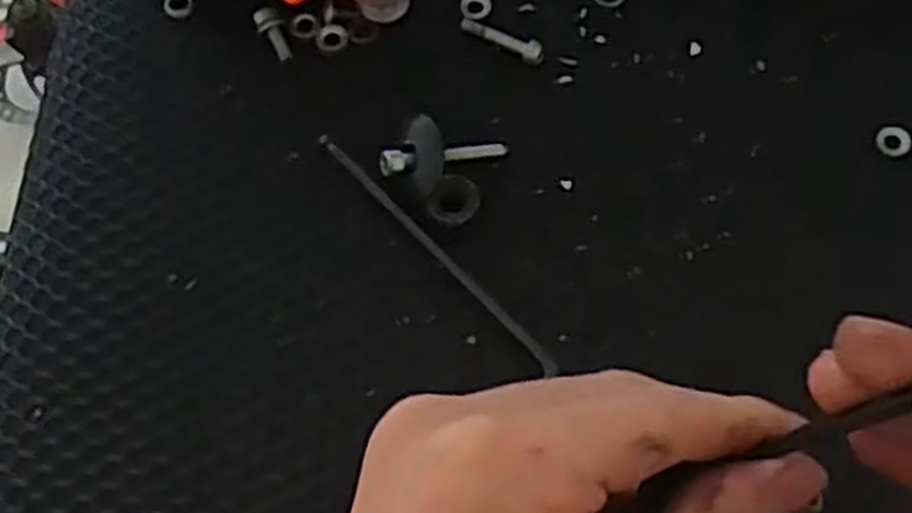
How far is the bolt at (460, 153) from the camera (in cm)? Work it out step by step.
Endpoints: (378, 164), (504, 143)
Physical span ≈ 4.5 cm
Span in pixels = sqrt((504 - 378)^2 + (164 - 143)^2) = 128 px
Focal length ≈ 940 px
Distance from the camera = focal length * physical span / span in pixels = 940 * 4.5 / 128 = 33.0 cm
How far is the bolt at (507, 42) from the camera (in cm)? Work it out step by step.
Endpoints: (460, 27), (543, 54)
Physical span ≈ 3.3 cm
Span in pixels = sqrt((543 - 460)^2 + (54 - 27)^2) = 87 px
Distance from the camera = focal length * physical span / span in pixels = 940 * 3.3 / 87 = 35.7 cm
